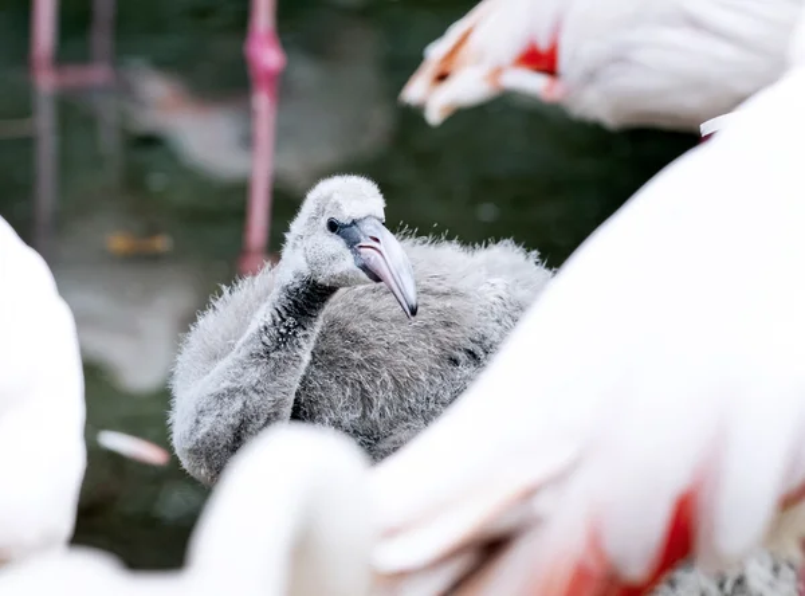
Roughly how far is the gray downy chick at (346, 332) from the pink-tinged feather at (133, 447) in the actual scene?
Approx. 0.49 metres.

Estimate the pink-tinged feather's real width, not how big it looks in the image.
Approx. 0.02 metres.

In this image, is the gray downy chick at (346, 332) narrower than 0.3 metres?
Yes.

